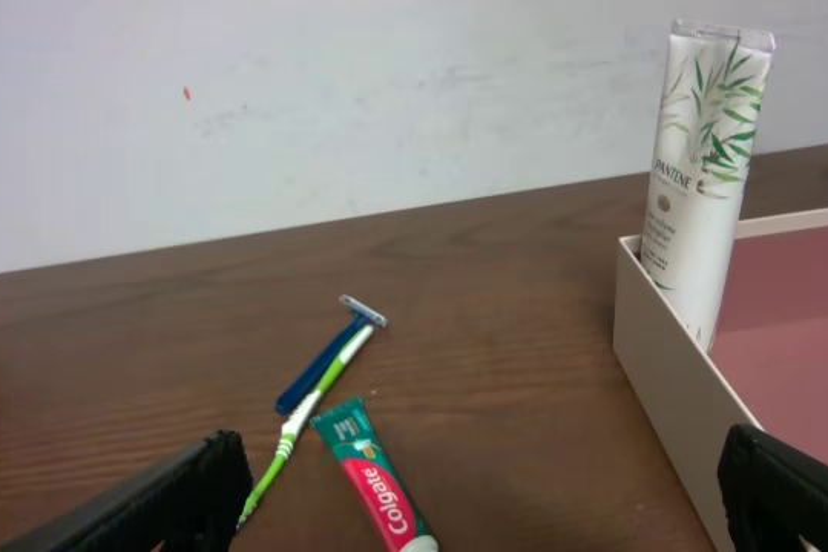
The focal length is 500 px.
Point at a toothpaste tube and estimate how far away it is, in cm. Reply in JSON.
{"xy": [342, 427], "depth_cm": 31.3}
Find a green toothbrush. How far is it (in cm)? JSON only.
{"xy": [295, 422], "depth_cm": 32.2}
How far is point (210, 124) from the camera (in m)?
0.536
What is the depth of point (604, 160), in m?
0.624
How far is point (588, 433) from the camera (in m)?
0.304
